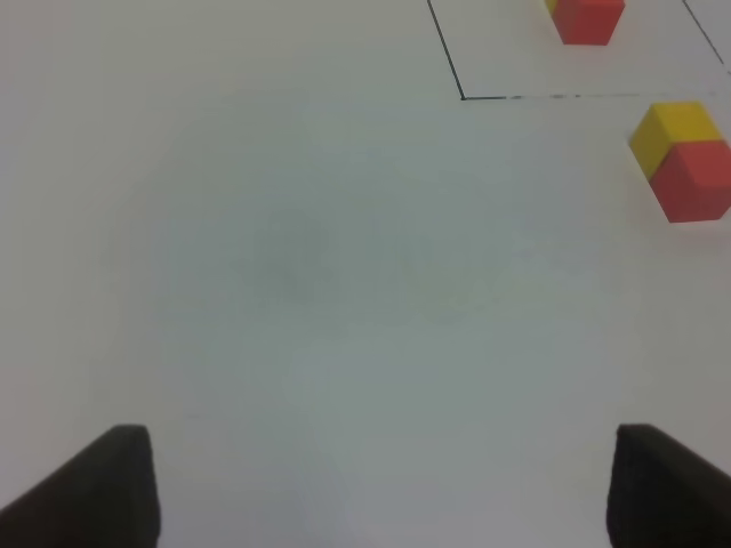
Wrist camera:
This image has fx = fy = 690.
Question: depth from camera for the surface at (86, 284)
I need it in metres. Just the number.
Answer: 0.411

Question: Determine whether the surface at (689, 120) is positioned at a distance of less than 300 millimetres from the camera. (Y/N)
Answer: N

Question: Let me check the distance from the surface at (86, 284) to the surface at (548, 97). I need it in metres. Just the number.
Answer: 0.361

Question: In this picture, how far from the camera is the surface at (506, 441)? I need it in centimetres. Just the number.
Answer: 37.6

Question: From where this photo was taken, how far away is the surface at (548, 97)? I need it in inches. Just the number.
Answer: 21.3

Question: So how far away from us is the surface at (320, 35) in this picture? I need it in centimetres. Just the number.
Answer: 56.1

